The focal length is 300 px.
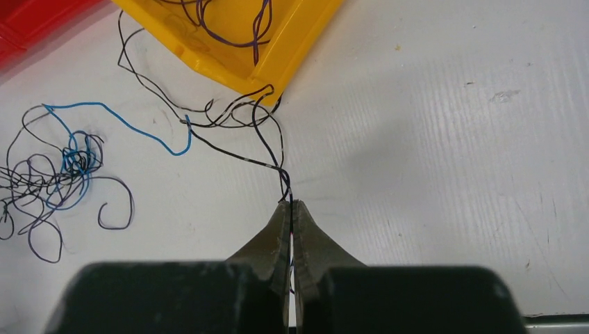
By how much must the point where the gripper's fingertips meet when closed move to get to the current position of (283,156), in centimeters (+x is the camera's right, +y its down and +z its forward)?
(-0.6, -2.7, 12.1)

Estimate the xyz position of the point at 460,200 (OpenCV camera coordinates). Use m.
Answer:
(0.131, 0.026, 0.229)

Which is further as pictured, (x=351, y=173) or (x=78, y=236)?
(x=78, y=236)

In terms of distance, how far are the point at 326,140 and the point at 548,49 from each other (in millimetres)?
164

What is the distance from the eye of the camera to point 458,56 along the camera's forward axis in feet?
0.70

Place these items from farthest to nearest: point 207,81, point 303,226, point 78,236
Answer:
point 78,236
point 207,81
point 303,226

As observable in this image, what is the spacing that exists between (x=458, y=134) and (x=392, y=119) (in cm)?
5.0

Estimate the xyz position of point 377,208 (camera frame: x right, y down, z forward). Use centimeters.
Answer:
(7.3, 3.5, 25.1)

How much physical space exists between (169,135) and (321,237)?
0.845 ft

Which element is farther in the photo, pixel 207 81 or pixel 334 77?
pixel 207 81

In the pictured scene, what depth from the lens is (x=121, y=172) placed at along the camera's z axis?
0.34 m

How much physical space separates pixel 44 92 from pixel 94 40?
0.326ft

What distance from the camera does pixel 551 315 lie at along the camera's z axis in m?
0.22

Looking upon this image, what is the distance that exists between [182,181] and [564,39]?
13.06 inches

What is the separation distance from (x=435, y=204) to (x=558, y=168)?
0.09m

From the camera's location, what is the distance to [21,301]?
435 millimetres

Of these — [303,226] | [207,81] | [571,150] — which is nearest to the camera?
[303,226]

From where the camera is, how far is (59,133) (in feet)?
1.17

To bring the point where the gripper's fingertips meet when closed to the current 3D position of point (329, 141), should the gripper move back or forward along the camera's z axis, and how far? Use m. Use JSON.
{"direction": "forward", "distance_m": 0.106}

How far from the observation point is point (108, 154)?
0.34m

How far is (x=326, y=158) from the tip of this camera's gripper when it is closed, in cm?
11.6

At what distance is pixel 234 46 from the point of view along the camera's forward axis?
24.4 cm

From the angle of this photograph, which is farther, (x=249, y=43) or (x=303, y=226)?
(x=249, y=43)

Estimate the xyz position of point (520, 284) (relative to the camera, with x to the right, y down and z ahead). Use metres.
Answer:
(0.176, 0.091, 0.224)

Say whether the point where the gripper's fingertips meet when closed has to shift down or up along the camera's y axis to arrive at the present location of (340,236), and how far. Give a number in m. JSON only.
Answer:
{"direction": "down", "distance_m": 0.045}

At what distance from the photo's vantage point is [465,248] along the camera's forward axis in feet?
0.77

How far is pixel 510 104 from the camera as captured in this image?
209mm
